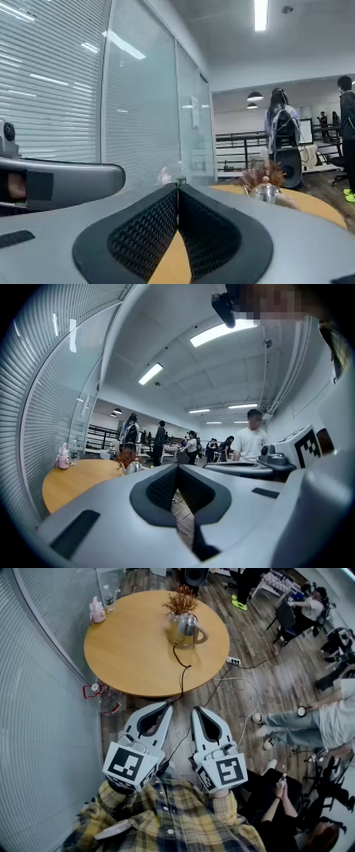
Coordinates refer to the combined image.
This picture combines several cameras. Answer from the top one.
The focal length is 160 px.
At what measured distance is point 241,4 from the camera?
2328 millimetres

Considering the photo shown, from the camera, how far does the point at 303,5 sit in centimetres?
212.4

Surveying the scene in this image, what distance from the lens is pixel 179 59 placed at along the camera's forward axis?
1895mm

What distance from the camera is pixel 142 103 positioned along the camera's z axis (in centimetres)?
118.8

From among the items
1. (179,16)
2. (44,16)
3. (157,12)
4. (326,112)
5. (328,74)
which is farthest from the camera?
(326,112)

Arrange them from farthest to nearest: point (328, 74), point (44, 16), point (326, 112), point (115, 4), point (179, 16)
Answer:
point (326, 112), point (328, 74), point (179, 16), point (115, 4), point (44, 16)

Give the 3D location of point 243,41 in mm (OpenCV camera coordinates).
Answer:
(1676, -2429, 3335)

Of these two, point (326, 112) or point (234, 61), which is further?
point (326, 112)

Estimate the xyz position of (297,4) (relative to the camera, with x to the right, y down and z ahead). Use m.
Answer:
(2.570, -2.703, 2.127)

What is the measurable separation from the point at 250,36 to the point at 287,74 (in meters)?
1.342

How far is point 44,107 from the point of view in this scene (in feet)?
1.845

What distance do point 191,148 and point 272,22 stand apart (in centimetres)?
352.2

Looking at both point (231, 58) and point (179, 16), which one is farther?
point (231, 58)

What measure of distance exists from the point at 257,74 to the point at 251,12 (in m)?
1.433

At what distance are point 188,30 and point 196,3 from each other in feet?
2.196

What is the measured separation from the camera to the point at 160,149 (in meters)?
1.444

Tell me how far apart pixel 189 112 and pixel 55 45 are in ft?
5.921

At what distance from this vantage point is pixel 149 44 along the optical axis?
1.267 metres

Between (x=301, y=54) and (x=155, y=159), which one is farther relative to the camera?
(x=301, y=54)

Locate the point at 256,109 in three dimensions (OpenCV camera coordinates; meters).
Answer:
(2.889, -1.107, 5.482)

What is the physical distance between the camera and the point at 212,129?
12.148 ft

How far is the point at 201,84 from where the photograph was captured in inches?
117.87

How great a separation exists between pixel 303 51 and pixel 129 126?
4.223 metres
